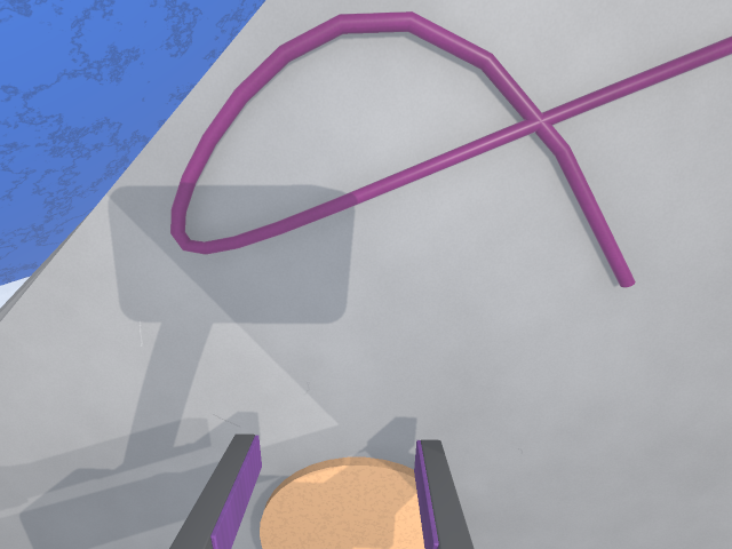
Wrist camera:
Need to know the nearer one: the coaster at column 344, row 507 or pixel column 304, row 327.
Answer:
Pixel column 304, row 327.
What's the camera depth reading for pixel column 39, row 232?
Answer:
~766 millimeters.
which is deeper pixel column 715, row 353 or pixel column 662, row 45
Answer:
Pixel column 715, row 353.
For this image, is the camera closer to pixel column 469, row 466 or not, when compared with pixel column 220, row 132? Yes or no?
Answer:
No.
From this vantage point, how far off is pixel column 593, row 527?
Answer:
~150 millimeters.
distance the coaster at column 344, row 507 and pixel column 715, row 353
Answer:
~160 millimeters.
